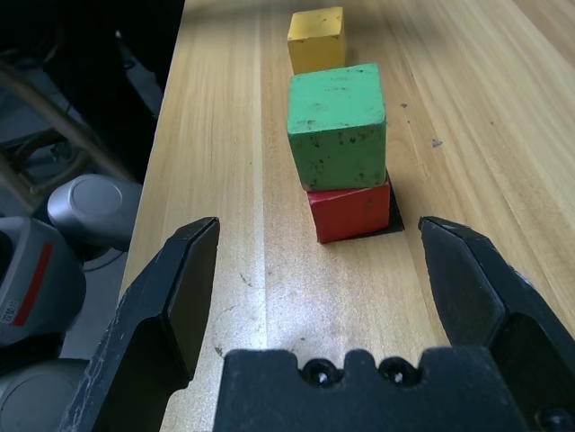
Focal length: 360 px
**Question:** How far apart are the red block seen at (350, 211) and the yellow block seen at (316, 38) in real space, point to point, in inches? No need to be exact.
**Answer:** 6 inches

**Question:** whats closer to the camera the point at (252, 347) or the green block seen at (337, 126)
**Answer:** the green block seen at (337, 126)

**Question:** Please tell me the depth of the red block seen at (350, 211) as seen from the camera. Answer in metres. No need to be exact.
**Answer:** 0.18 metres

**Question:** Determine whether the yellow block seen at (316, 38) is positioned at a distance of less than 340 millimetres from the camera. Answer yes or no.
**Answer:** yes

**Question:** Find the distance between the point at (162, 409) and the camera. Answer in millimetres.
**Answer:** 84 millimetres

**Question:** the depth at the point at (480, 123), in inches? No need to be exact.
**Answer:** 9 inches

